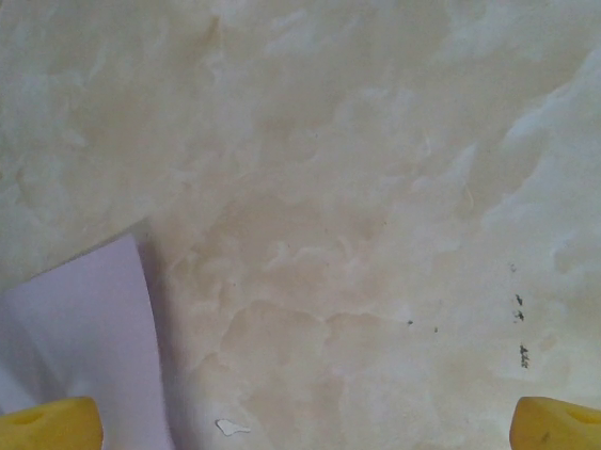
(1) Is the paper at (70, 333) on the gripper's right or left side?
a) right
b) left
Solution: b)
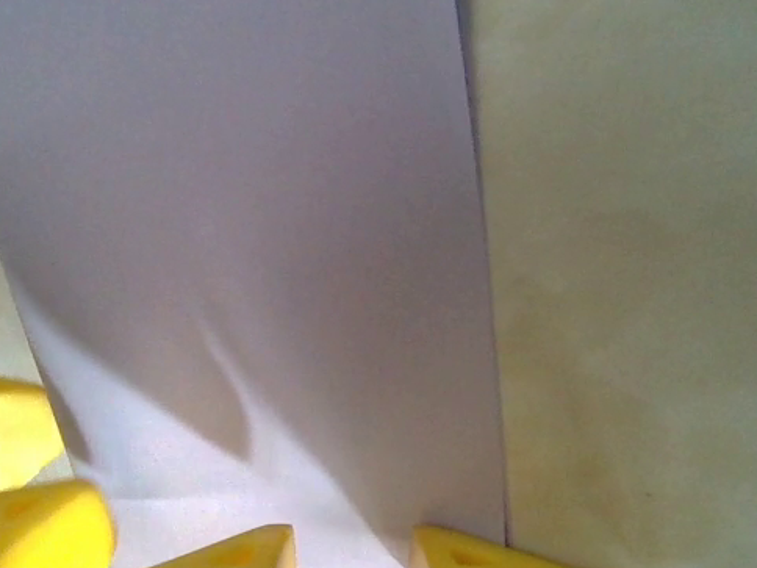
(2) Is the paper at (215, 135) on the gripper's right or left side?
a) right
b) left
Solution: b)
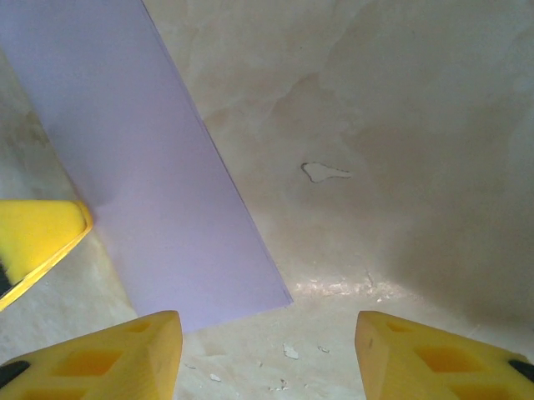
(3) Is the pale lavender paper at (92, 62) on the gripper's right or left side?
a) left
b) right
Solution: a)
